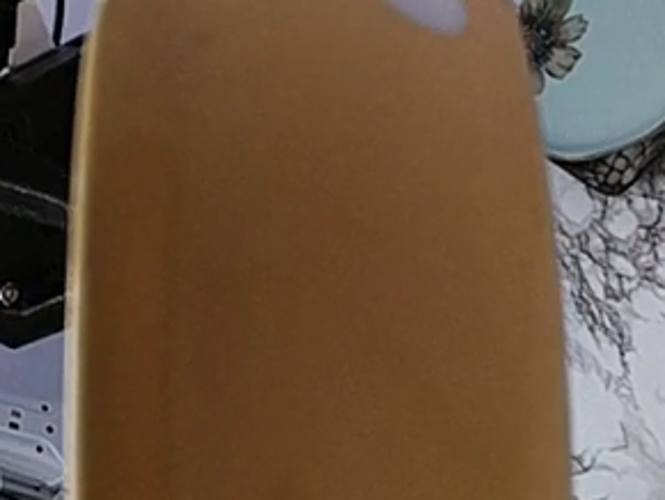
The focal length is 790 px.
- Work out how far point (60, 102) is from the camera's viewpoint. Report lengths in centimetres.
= 22.5
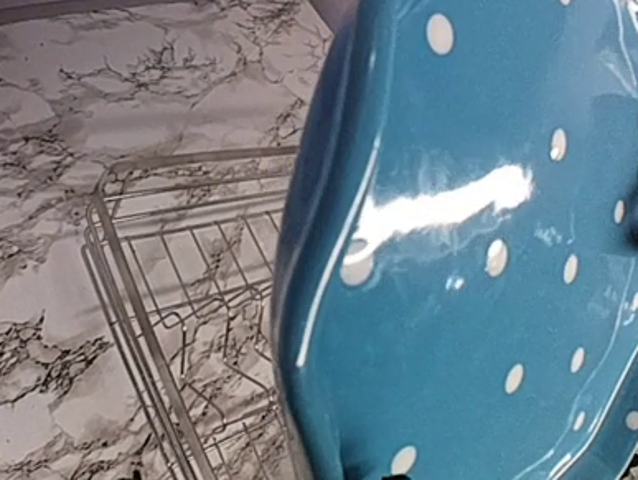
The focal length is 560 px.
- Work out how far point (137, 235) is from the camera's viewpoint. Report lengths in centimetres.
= 44.7
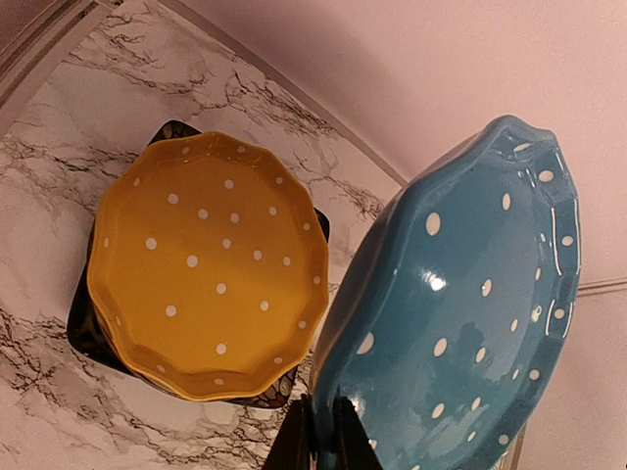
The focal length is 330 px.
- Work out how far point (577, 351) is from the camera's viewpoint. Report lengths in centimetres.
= 69.5
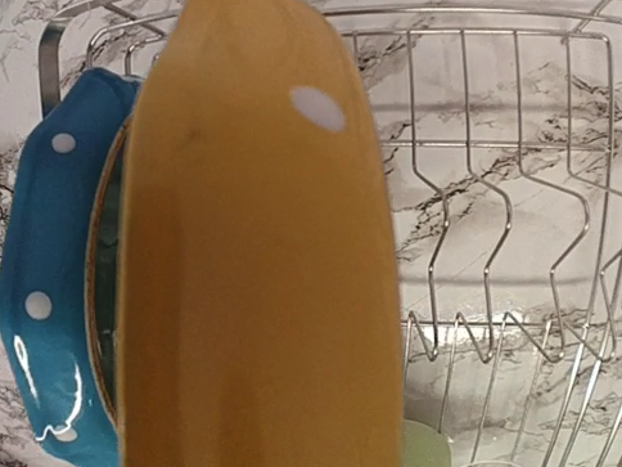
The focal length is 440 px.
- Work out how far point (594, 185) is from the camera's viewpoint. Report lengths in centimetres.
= 24.0
